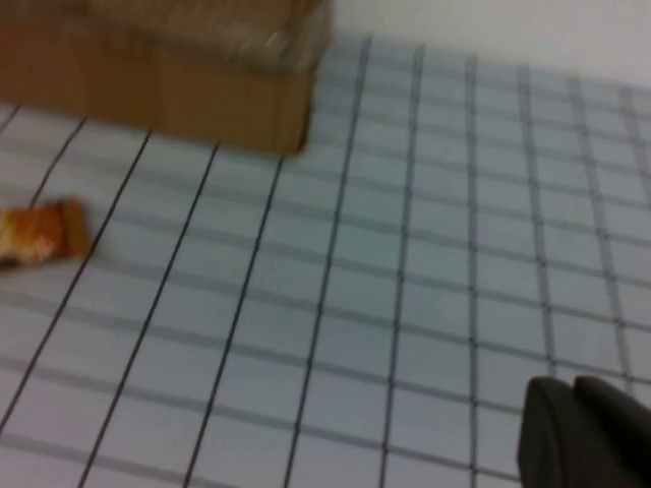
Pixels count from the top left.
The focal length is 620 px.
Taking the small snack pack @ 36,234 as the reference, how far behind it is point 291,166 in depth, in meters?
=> 0.089 m.
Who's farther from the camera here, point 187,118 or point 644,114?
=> Point 644,114.
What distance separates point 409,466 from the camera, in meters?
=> 0.326 m.
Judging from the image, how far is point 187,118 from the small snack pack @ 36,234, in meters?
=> 0.129 m.
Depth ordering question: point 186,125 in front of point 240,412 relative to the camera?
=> No.
